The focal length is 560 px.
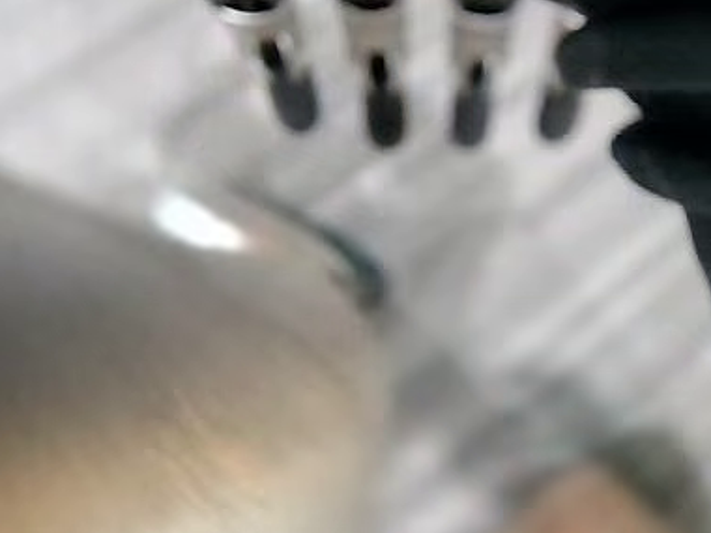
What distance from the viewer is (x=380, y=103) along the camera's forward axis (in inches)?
6.59

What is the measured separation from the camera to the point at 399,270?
1.803 feet

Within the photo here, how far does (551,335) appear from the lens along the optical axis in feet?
1.893

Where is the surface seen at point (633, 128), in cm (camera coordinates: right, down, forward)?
(4.1, -2.0, 8.0)

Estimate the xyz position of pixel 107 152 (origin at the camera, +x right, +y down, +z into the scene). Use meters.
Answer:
(-0.212, -0.099, 0.507)

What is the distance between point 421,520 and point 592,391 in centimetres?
22.4

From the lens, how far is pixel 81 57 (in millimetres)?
499

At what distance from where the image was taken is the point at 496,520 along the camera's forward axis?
588 mm

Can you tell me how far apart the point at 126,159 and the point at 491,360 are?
392 mm

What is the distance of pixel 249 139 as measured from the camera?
1.712 ft

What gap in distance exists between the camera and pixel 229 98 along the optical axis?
0.516 m

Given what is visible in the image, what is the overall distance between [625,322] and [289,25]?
1.815 feet

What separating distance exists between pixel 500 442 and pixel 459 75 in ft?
1.640

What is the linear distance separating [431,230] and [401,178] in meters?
0.059

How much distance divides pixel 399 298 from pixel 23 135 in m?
0.355

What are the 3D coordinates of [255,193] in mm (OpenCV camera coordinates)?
(-90, -67, 526)

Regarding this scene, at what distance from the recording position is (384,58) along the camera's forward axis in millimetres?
150

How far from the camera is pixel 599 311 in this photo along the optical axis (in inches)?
22.92
